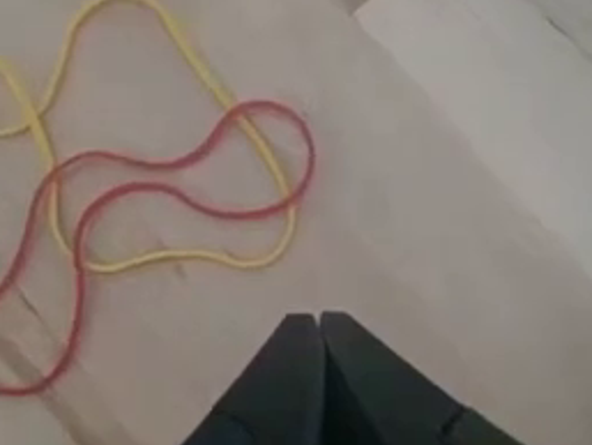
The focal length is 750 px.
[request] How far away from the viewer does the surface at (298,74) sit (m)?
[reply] 0.244 metres.
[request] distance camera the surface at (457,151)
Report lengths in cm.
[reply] 23.9 centimetres.
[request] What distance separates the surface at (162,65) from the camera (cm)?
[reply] 24.7 centimetres.
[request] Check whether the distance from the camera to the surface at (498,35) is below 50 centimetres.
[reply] Yes.
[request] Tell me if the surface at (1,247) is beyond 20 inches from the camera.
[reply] No.
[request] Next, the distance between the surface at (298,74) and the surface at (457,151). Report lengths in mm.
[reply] 56 millimetres.
